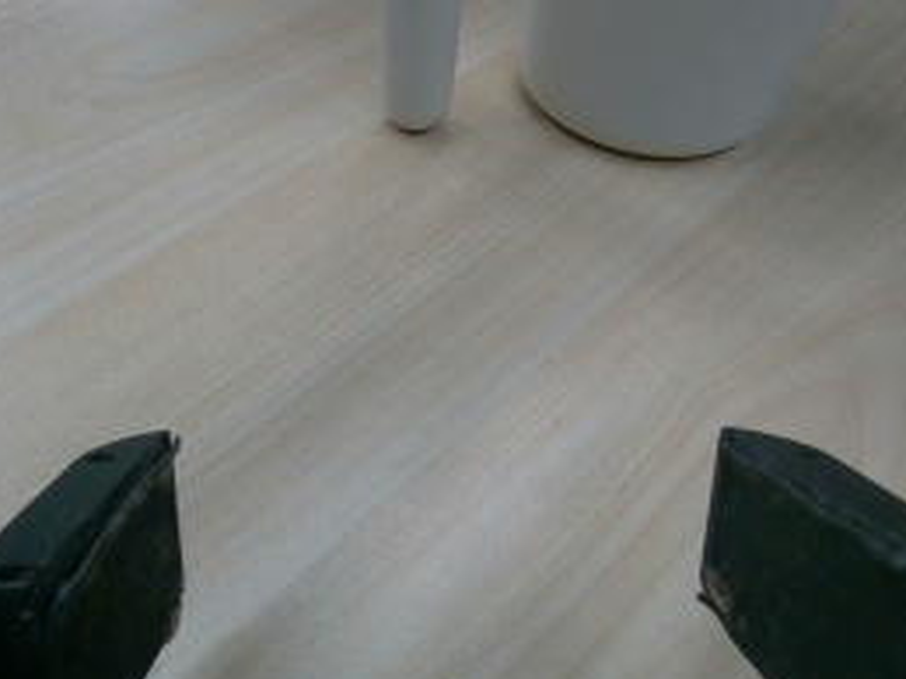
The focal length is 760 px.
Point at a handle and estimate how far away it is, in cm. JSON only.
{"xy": [414, 99], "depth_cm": 18.9}
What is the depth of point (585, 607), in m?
0.129
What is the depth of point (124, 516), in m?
0.080
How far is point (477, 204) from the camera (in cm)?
18.5
